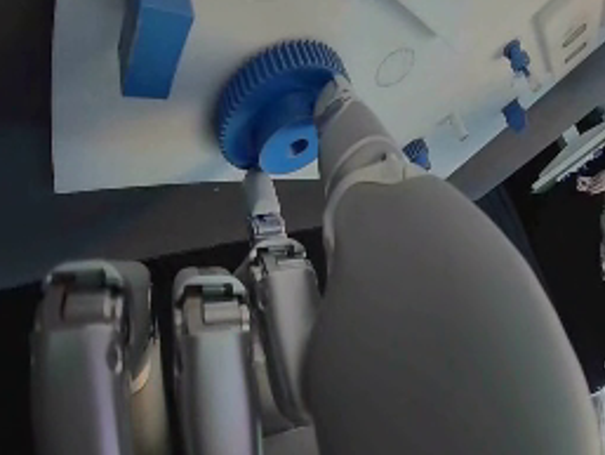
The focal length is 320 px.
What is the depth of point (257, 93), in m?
0.106
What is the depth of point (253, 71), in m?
0.104
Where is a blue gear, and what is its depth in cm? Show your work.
Location: (274, 104)
Edges: (251, 168), (297, 41)
Span in the image = sqrt((297 - 251)^2 + (168 - 41)^2) = 135 px
Actual span: about 4.9 cm
Distance = focal length * actual span / span in the image = 320 * 4.9 / 135 = 11.6 cm
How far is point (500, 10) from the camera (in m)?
0.140
